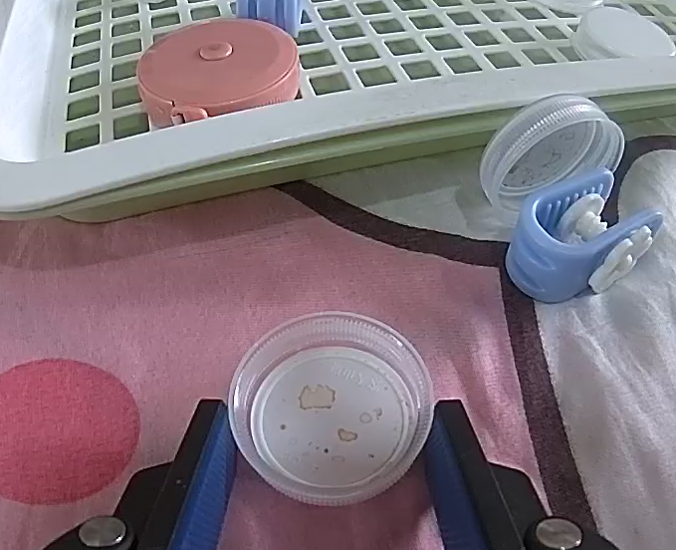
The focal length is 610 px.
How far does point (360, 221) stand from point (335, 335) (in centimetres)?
4.7

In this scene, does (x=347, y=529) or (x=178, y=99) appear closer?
(x=347, y=529)

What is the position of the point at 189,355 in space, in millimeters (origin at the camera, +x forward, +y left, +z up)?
(140, 35, -19)

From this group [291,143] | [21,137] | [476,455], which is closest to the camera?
[476,455]

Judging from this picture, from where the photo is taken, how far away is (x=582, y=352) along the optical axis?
143mm

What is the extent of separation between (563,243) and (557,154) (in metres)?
0.024

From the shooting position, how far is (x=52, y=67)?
0.645ft

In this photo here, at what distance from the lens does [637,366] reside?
0.462 feet

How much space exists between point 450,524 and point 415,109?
3.63 inches

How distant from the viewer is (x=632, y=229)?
143 mm

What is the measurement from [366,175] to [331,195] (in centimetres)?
1.3

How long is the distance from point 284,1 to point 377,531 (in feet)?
0.536

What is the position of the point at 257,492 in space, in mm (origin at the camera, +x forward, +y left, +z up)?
(121, 16, -45)

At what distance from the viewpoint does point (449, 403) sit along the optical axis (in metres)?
0.117

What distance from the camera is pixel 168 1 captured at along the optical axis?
226 mm

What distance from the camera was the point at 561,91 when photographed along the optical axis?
14.9cm

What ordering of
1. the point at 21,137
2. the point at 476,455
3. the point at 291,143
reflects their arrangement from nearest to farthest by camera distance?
the point at 476,455 < the point at 291,143 < the point at 21,137

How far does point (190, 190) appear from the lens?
0.159 metres

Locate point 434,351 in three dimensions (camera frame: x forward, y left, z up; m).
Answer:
(0.143, -0.023, -0.018)

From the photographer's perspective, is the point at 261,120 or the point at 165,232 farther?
the point at 165,232

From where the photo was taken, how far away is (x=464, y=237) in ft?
0.536

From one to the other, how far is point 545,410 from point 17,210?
130mm

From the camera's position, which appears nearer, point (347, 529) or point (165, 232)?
point (347, 529)
